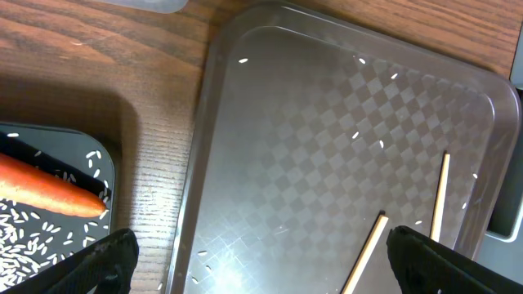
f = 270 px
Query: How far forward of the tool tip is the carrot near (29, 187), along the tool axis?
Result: 2.7in.
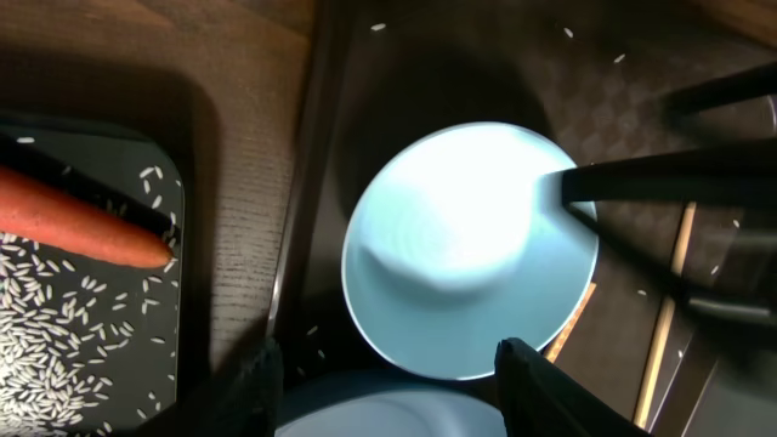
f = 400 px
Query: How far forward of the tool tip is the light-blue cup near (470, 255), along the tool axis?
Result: 4.8in.
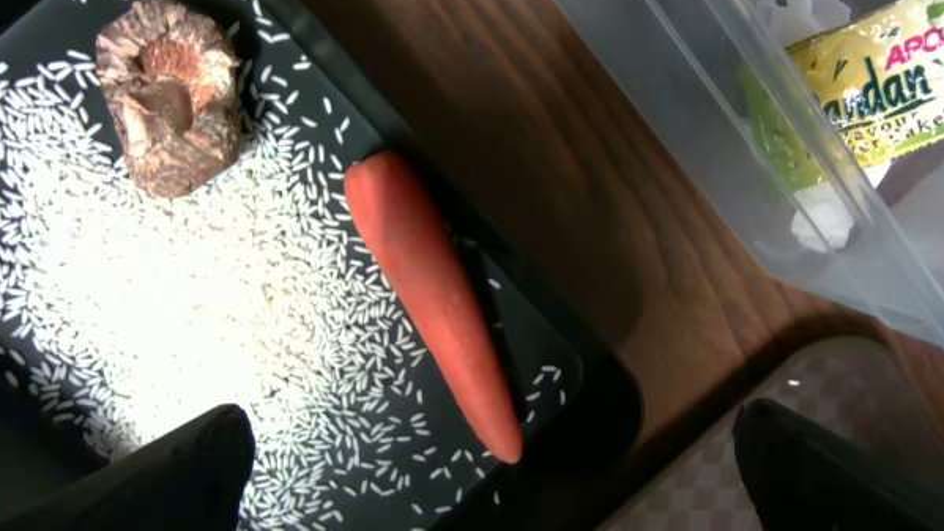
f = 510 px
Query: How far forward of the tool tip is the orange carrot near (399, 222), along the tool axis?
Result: 3.8in.
